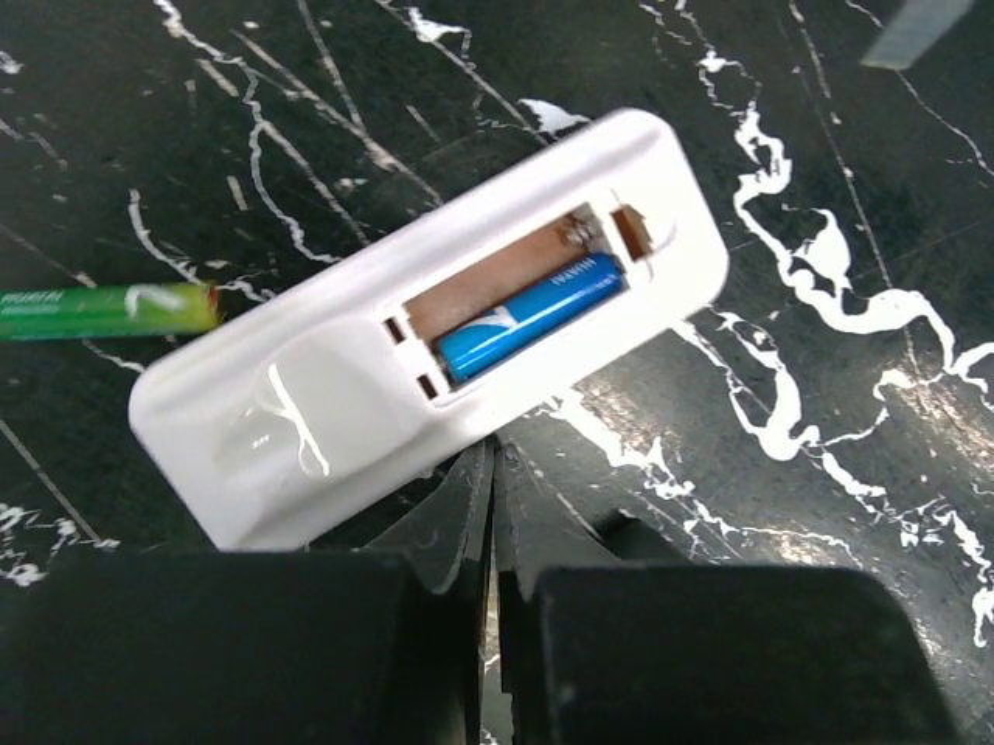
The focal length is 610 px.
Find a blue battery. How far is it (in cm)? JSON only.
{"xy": [539, 309], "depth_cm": 13.1}
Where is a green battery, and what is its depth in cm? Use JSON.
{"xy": [140, 309], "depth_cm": 12.5}
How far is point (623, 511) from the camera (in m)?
0.16
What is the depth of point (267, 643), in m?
0.04
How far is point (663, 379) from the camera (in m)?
0.16
